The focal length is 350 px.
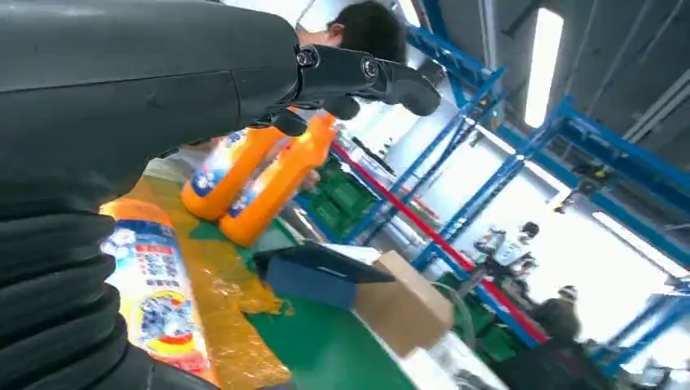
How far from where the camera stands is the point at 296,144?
1.945ft

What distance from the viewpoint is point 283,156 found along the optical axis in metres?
0.603

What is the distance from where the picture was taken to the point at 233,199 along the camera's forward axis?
62.9 centimetres
